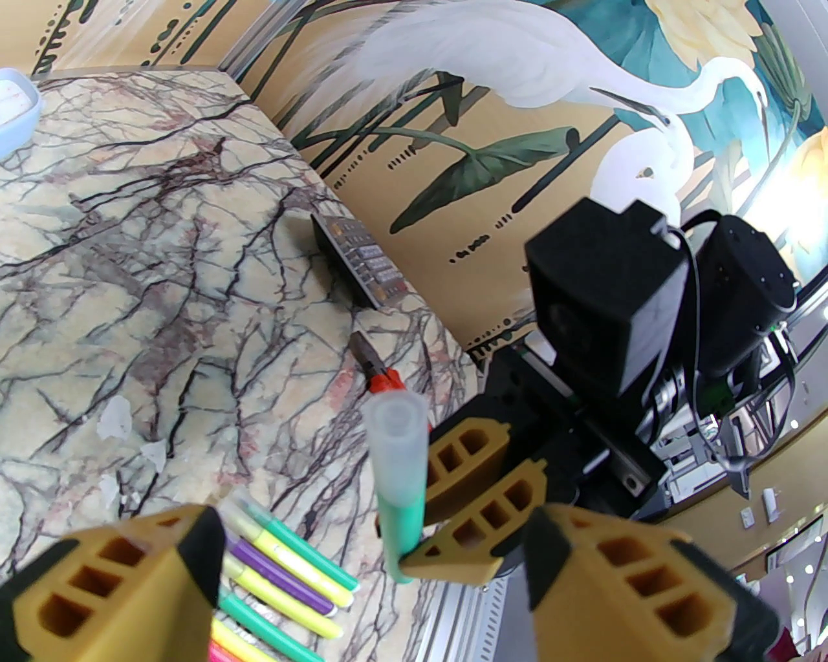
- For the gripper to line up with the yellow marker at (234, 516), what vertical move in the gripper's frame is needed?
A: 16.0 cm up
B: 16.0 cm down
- B
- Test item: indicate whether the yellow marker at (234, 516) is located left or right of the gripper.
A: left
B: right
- A
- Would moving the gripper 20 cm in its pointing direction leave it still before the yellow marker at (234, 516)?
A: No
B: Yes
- A
